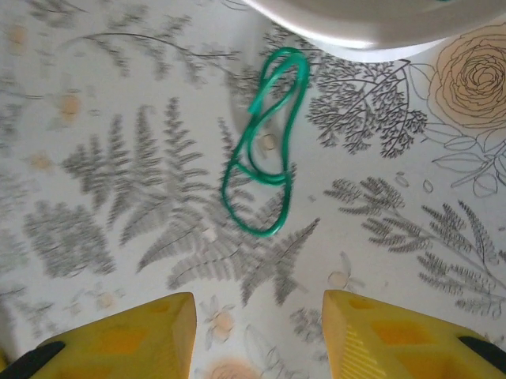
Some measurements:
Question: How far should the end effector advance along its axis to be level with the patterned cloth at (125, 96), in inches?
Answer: Around 4.2 in to go.

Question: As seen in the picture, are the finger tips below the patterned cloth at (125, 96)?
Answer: Yes.

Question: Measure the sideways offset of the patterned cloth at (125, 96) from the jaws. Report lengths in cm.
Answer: That's 7.2 cm left.

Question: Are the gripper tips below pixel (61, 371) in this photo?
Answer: No.

